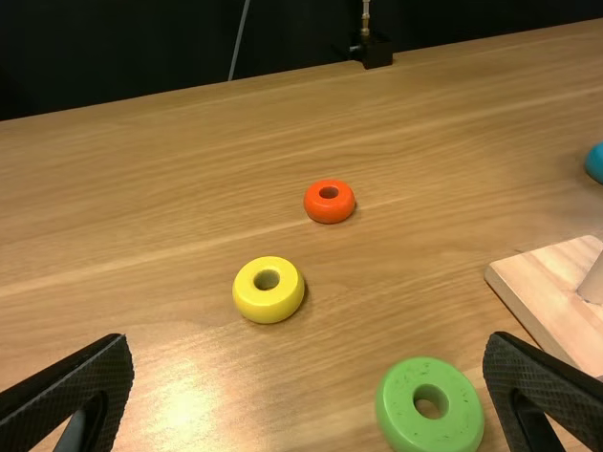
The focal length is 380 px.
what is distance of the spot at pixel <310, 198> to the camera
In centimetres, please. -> approx. 31.4 centimetres
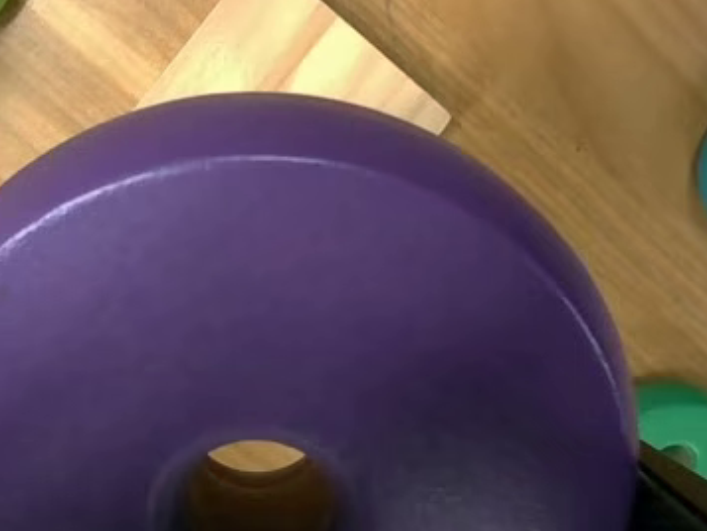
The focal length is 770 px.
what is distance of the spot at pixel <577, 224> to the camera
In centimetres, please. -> approx. 29.7 centimetres
